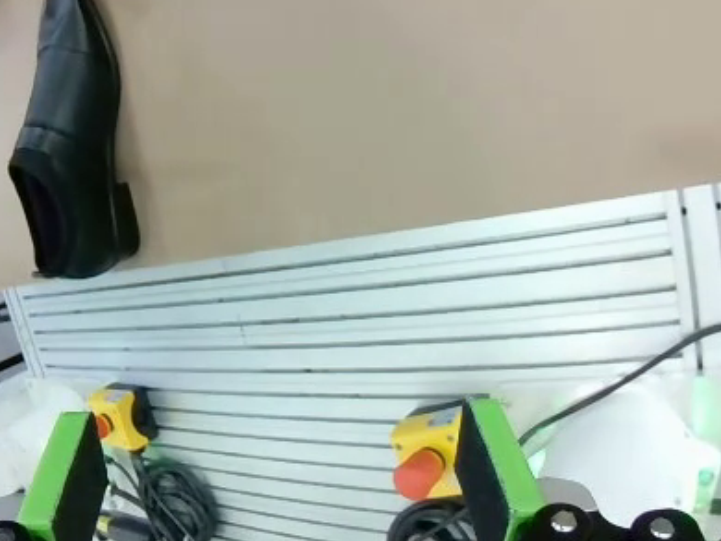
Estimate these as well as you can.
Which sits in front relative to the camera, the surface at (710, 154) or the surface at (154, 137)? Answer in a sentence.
The closer one is the surface at (710, 154).
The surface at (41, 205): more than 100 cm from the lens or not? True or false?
false
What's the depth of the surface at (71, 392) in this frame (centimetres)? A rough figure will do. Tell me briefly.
Estimated at 97 cm.
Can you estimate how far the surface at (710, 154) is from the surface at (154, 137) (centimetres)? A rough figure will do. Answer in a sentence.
It's about 43 cm.
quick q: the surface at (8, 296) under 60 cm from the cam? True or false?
false
